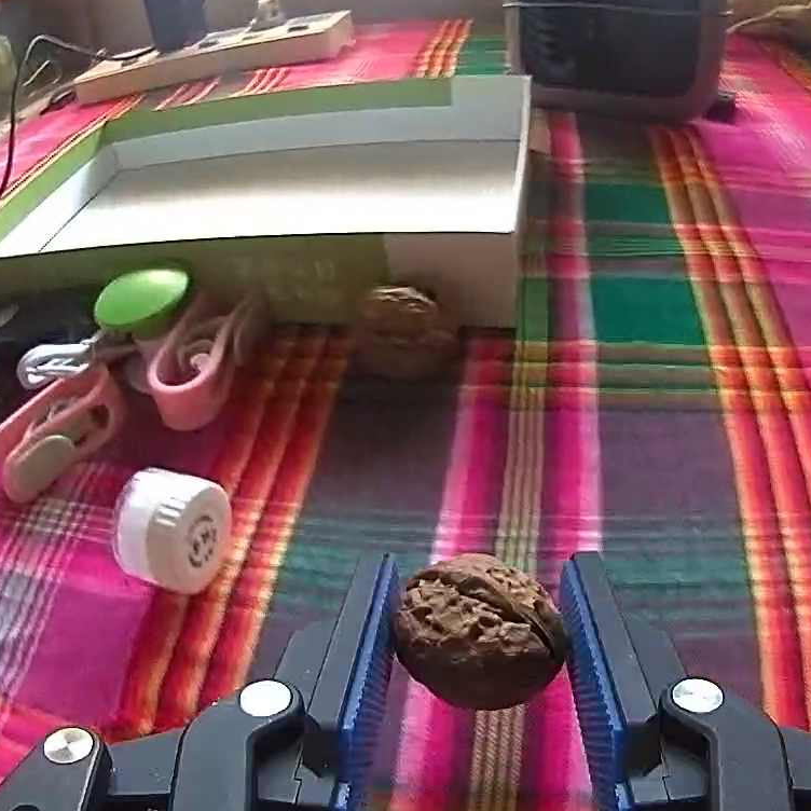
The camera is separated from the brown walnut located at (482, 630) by 9.6 cm.
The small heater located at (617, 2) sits 27.9 cm from the camera.
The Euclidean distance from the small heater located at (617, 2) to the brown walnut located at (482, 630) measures 30.4 cm.
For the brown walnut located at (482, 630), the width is 2.5 cm.
